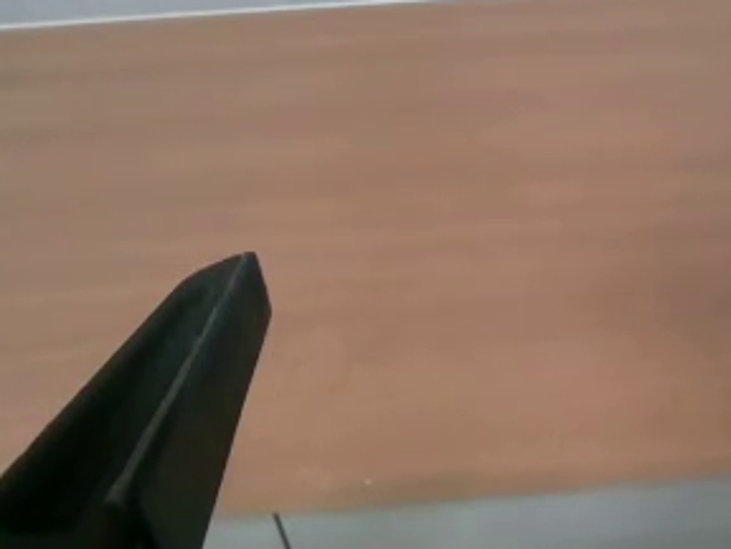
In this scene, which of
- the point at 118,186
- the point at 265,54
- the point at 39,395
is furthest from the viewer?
the point at 265,54

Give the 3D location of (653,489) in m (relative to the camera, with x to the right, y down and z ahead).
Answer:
(0.129, 0.097, 0.353)

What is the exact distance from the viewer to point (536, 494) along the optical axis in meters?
0.35

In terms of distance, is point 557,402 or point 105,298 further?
point 105,298

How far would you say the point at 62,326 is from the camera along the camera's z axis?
18.75 inches

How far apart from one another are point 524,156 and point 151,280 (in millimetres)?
250

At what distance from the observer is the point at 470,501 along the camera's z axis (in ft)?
1.17

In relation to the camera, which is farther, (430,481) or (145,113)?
(145,113)

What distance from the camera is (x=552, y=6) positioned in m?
0.78

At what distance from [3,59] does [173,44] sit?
5.77 inches

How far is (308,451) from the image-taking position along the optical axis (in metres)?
0.38

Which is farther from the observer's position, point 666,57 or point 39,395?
point 666,57

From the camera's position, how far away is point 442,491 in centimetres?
35.2

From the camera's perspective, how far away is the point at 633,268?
1.468ft

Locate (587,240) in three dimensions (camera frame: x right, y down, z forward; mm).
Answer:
(130, -20, 473)

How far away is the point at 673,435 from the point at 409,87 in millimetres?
396

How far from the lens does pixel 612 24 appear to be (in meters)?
0.73

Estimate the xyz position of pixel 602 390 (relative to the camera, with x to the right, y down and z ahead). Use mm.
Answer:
(112, 55, 377)

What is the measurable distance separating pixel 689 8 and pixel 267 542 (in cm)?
62.6

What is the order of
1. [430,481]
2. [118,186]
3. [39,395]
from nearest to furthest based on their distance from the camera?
[430,481]
[39,395]
[118,186]

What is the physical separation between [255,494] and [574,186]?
28.2cm

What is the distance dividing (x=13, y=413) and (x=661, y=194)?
1.240 ft

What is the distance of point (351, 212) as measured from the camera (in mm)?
530
